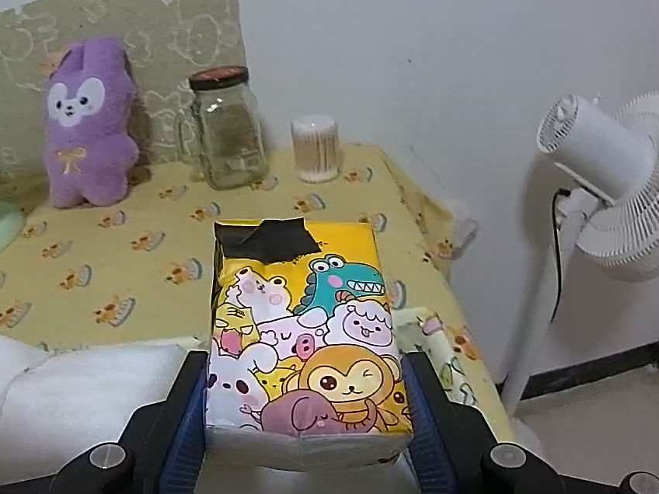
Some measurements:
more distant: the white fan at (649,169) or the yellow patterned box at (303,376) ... The white fan.
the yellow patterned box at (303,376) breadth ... 4 cm.
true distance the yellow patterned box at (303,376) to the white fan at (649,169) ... 62 cm.
